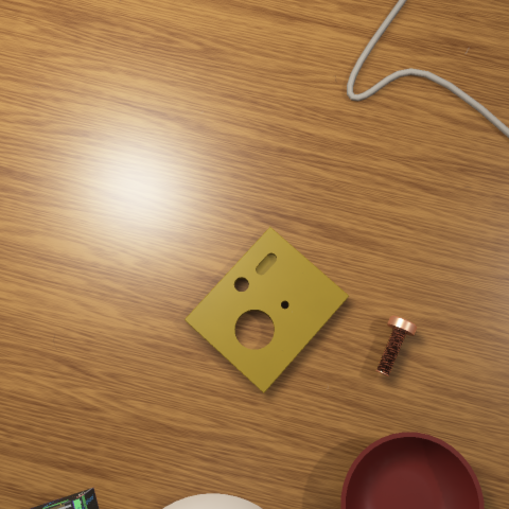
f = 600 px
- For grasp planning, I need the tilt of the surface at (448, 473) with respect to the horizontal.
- 47 degrees
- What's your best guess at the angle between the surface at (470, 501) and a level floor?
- 60 degrees
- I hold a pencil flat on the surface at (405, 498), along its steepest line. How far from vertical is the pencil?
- 90 degrees
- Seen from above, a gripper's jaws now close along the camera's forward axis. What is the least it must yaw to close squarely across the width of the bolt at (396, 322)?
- 65 degrees
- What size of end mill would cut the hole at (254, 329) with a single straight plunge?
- 1 in
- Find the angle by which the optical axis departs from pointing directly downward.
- 11 degrees
